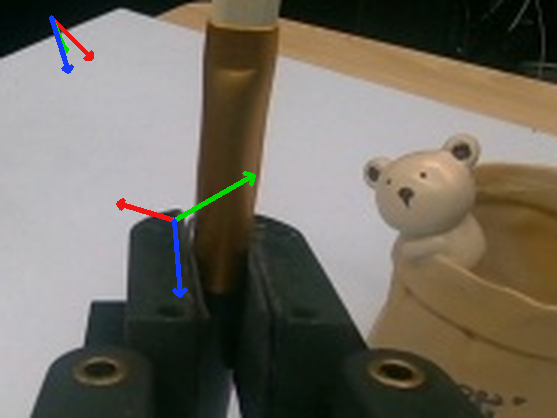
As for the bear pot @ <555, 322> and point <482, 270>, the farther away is point <482, 270>.
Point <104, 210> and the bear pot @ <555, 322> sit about 9.7 inches from each other.
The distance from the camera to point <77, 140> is 17.0 inches.
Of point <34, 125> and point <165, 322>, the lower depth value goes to point <165, 322>.
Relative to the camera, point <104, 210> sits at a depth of 14.3 inches.
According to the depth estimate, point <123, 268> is 12.7 inches from the camera.
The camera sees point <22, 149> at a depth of 16.7 inches.
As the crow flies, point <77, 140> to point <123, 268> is 5.7 inches.
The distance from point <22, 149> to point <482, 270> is 11.9 inches.
